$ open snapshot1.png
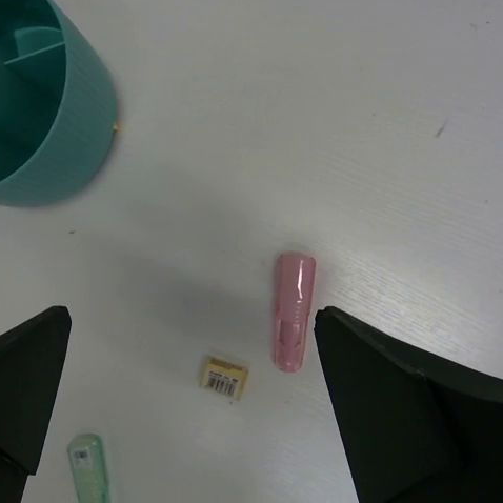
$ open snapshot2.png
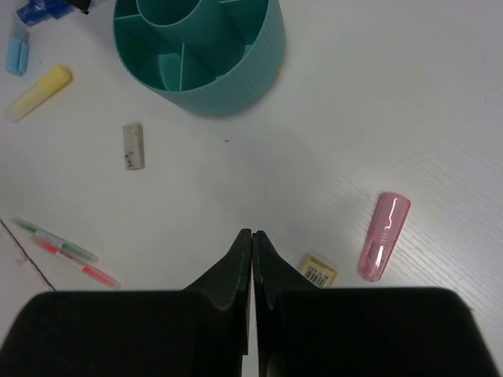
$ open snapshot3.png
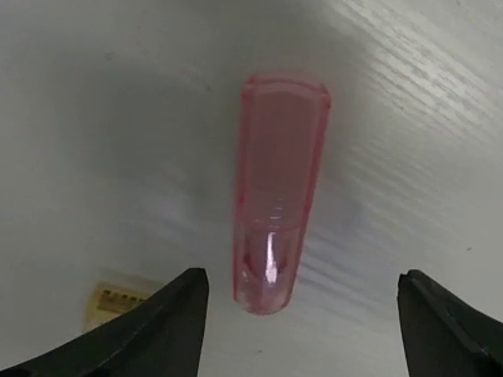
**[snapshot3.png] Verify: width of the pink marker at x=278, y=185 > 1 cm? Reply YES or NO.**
YES

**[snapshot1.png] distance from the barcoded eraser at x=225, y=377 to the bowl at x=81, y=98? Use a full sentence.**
The estimated distance from the bowl at x=81, y=98 to the barcoded eraser at x=225, y=377 is 21 cm.

